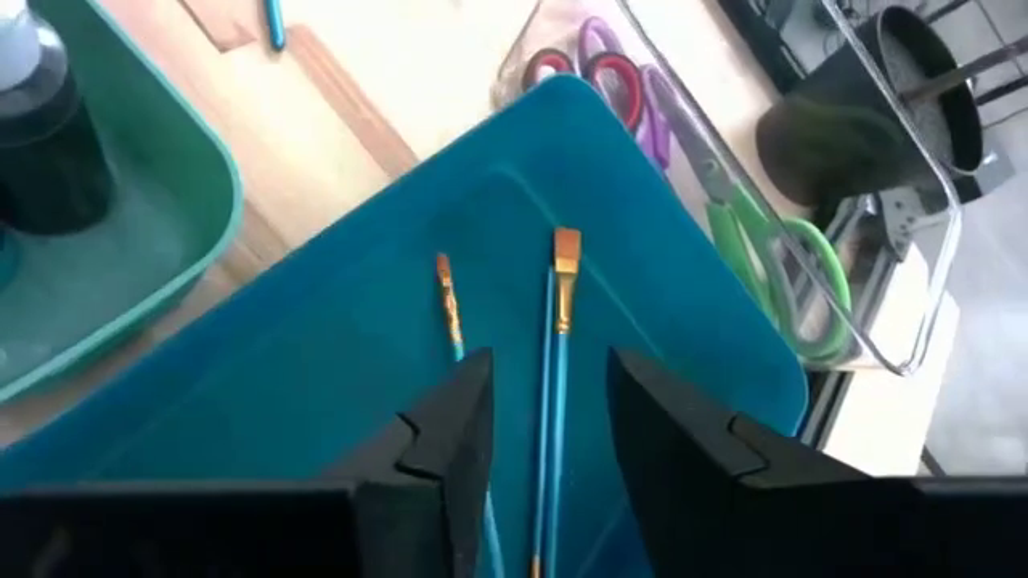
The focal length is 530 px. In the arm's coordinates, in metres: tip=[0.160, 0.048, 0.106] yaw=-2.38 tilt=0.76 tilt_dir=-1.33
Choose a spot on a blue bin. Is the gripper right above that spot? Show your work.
Blue bin: pixel (322, 336)
Going straight down, the gripper lands at: (408, 404)
Error right in the picture: about -0.037 m
Error up in the picture: about 0.025 m
Picture right, in the arm's axes = (cos(yaw), sin(yaw)) = (cos(-2.38), sin(-2.38)) = (-0.724, -0.690)
Picture up, in the arm's axes = (-sin(yaw), cos(yaw)) = (0.690, -0.724)
Move = error right * picture right + error up * picture up = -0.037 * (-0.724, -0.690) + 0.025 * (0.690, -0.724) = (0.044, 0.007) m
New position = tip + move = (0.160, 0.048) + (0.044, 0.007) = (0.204, 0.055) m
Distance to move = sqrt(0.044^2 + 0.007^2) = 0.045 m
Lined up (within 0.02 m)? 0.045 >= 0.02, so no
